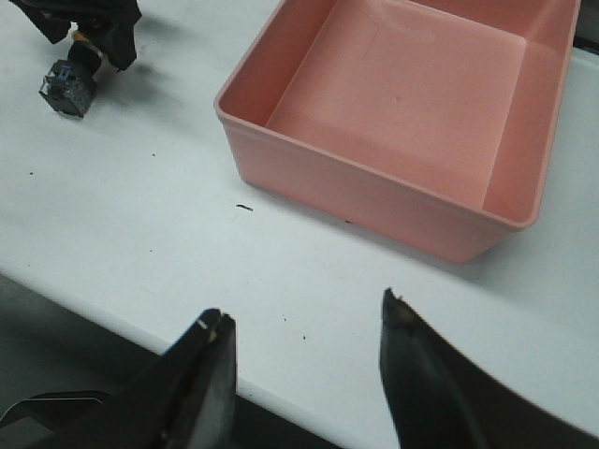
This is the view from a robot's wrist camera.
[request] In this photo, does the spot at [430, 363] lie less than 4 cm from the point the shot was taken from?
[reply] no
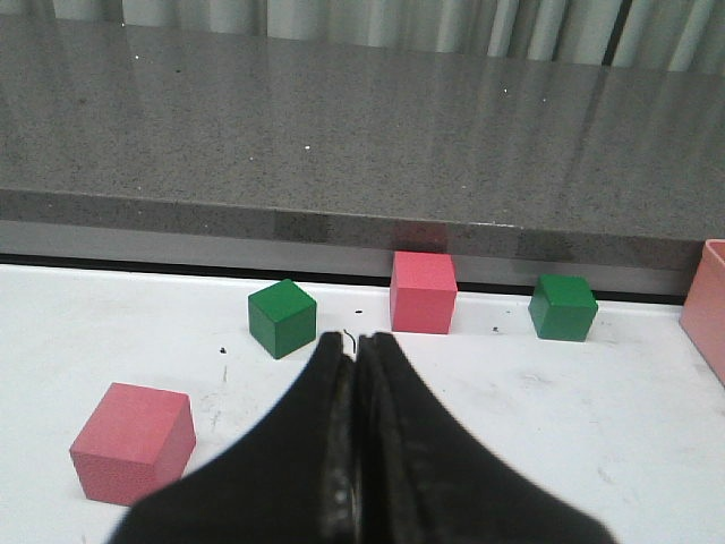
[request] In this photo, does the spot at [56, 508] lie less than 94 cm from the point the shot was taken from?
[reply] yes
